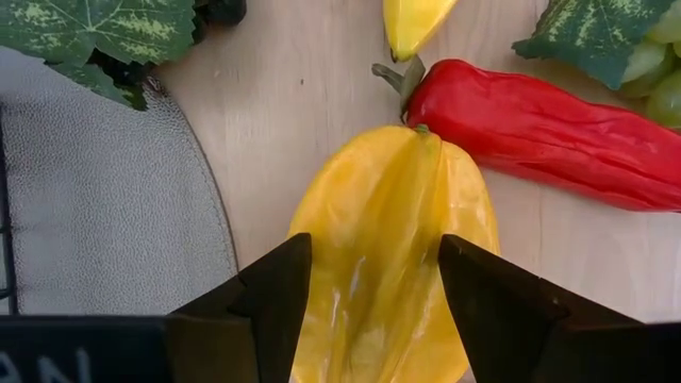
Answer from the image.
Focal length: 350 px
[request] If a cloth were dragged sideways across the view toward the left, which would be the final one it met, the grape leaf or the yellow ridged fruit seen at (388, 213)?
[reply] the grape leaf
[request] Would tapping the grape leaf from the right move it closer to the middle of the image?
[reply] no
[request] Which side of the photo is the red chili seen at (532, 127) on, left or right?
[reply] right
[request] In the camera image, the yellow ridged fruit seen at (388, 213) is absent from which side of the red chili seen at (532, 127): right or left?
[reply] right
